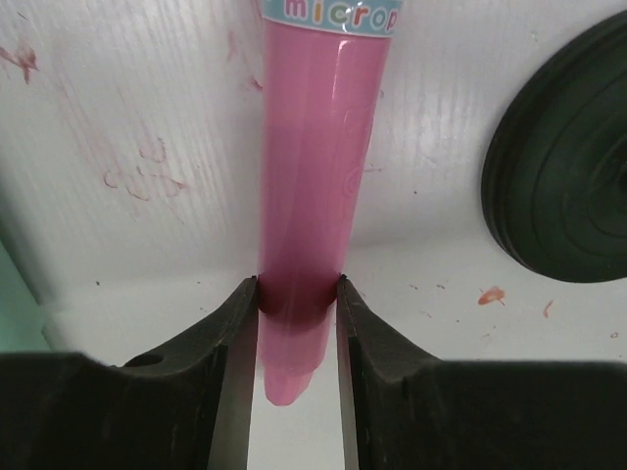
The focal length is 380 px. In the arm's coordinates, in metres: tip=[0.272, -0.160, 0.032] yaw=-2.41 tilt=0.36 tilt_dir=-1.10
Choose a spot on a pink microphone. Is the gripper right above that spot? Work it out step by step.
Pink microphone: at (325, 48)
Going straight down, the gripper lands at: (299, 287)
Gap right in the picture: about 0.007 m
Gap up in the picture: about 0.085 m
Picture right, in the arm's axes = (cos(yaw), sin(yaw)) = (cos(-2.41), sin(-2.41)) = (-0.744, -0.668)
Picture up, in the arm's axes = (-sin(yaw), cos(yaw)) = (0.668, -0.744)
Move = gap right * picture right + gap up * picture up = 0.007 * (-0.744, -0.668) + 0.085 * (0.668, -0.744) = (0.052, -0.068) m
New position = tip + move = (0.272, -0.160) + (0.052, -0.068) = (0.324, -0.228) m
Length of the move = sqrt(0.052^2 + (-0.068)^2) = 0.086 m
Lined up (within 0.02 m)? 0.086 >= 0.02, so no
